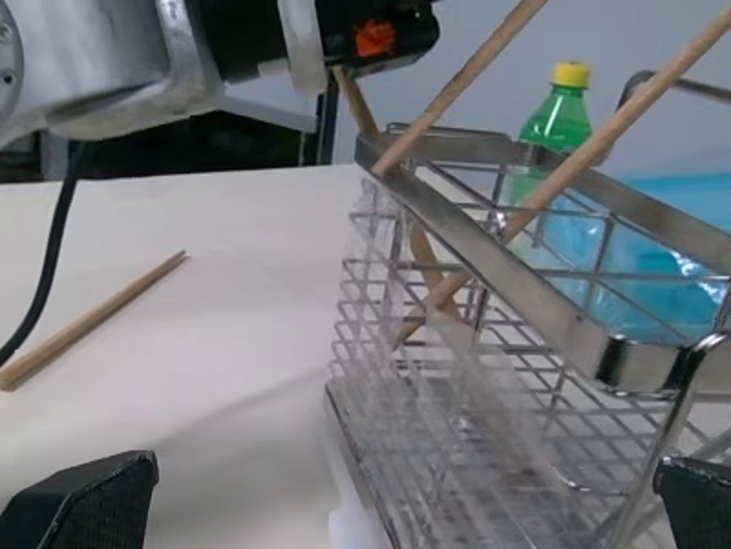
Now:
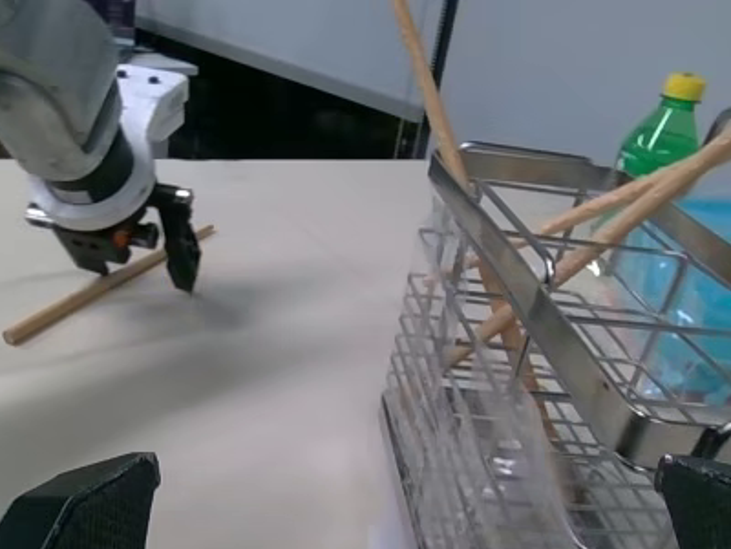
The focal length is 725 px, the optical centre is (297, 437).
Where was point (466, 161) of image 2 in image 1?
[392, 144]
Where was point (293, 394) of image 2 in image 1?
[235, 396]
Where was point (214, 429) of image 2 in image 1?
[160, 436]
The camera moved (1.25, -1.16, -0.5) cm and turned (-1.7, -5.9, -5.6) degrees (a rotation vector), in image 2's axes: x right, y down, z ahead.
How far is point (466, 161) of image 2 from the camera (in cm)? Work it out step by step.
In image 1: (392, 144)
Lens distortion: small
With the camera's turn undone = (392, 144) rotated by (1.7, 5.9, 5.6) degrees = (501, 127)
Parallax in x = 501 − 466 = 35 px
Pixels from centre = 501 − 297 = 204 px
Depth = (focal length × move right − pixels from centre × move ahead) ÷ parallax = (725 × 1.25 − 204 × (-0.5)) ÷ 35 = (906.25 − (-102)) ÷ 35 = 1008.25 ÷ 35 = 28.8 cm
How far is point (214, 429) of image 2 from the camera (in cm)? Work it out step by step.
In image 1: (160, 436)
Lens distortion: small
With the camera's turn undone = (160, 436) rotated by (1.7, 5.9, 5.6) degrees = (238, 405)
Parallax in x = 238 − 214 = 24 px
Pixels from centre = 238 − 297 = -59 px
Depth = (focal length × move right − pixels from centre × move ahead) ÷ parallax = (725 × 1.25 − (-59) × (-0.5)) ÷ 24 = (906.25 − 29.5) ÷ 24 = 876.75 ÷ 24 = 36.5 cm
